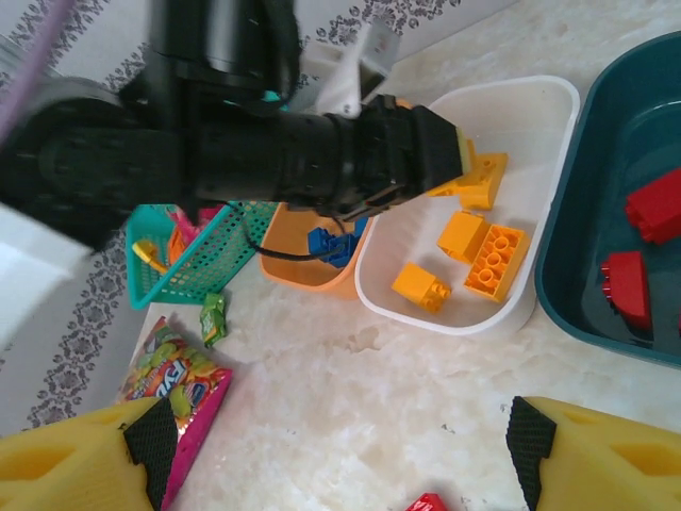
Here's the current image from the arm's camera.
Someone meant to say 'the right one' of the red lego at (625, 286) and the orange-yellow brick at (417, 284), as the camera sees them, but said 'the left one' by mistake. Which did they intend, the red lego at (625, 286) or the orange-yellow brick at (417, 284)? The red lego.
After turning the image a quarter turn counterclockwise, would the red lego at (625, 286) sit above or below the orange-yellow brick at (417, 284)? Above.
